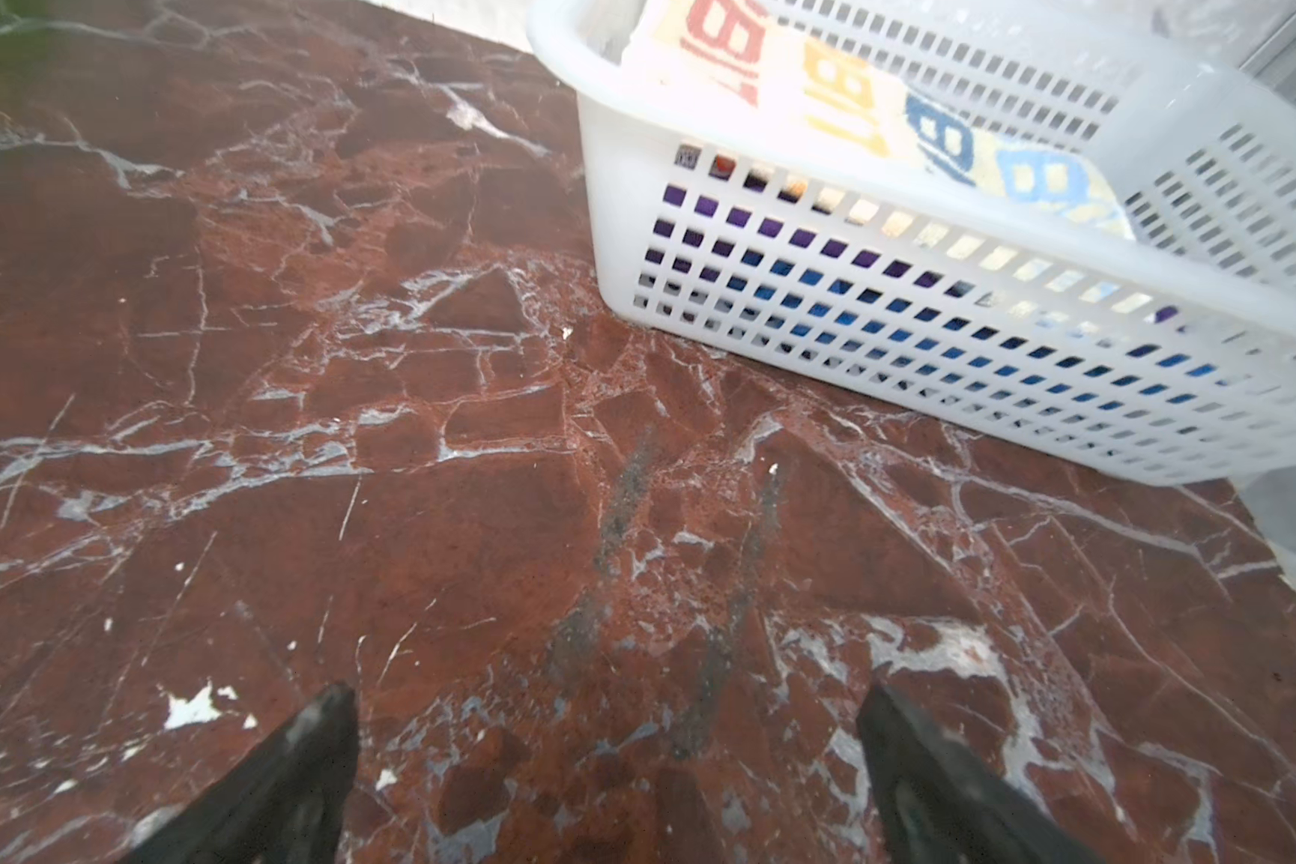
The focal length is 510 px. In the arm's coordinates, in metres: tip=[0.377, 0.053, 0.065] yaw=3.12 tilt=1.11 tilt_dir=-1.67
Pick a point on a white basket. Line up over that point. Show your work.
White basket: at (998, 328)
Spot straight below the gripper: (561, 743)
Offset right in the picture ≈ 0.137 m
Offset up in the picture ≈ 0.109 m
Picture right, in the arm's axes = (cos(yaw), sin(yaw)) = (cos(3.12), sin(3.12)) = (-1.000, 0.022)
Picture up, in the arm's axes = (-sin(yaw), cos(yaw)) = (-0.022, -1.000)
Move = offset right × picture right + offset up × picture up = 0.137 × (-1.000, 0.022) + 0.109 × (-0.022, -1.000) = (-0.139, -0.106) m
New position = tip + move = (0.377, 0.053) + (-0.139, -0.106) = (0.238, -0.053) m
Distance to move = √((-0.139)² + (-0.106)²) = 0.175 m
Lined up before moving (within 0.02 m)? 0.175 ≥ 0.02, so no
